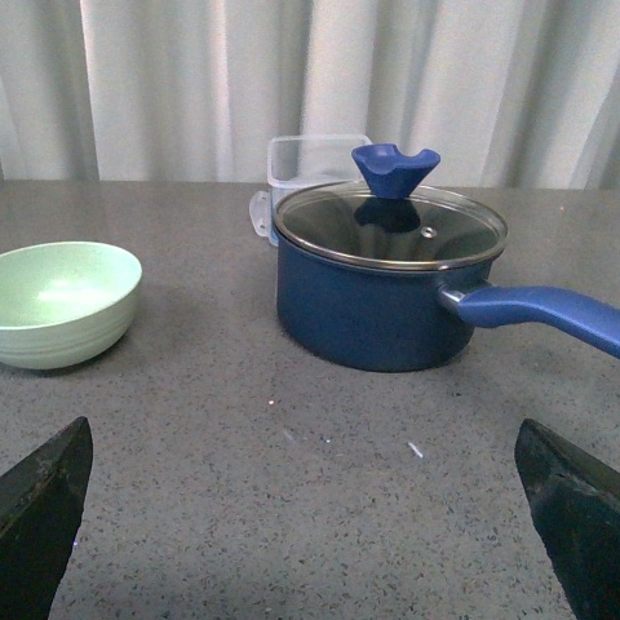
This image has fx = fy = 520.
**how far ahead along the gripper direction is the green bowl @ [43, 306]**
293 mm more.

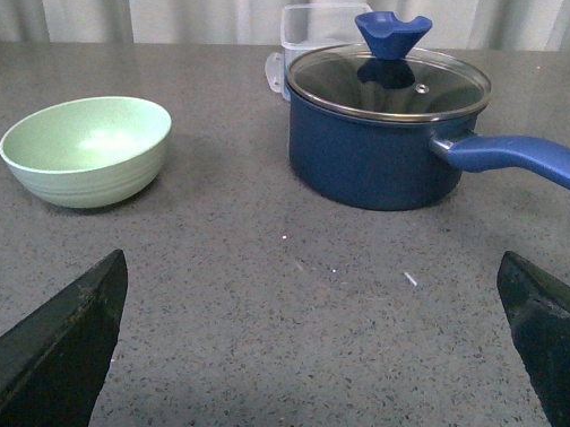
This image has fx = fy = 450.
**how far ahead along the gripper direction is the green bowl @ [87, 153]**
293 mm more.

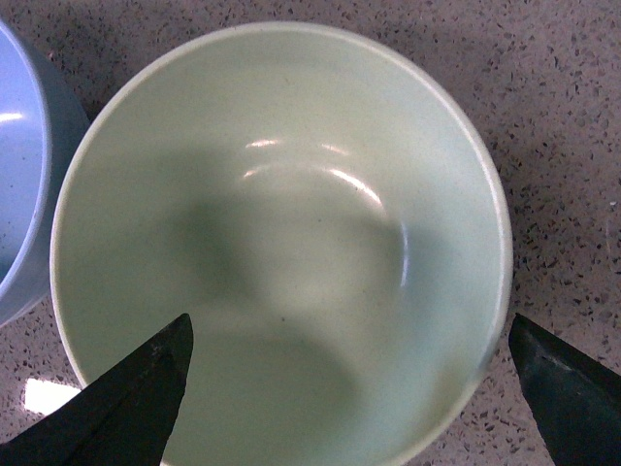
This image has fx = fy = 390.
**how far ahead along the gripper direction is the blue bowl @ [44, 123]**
44 mm more.

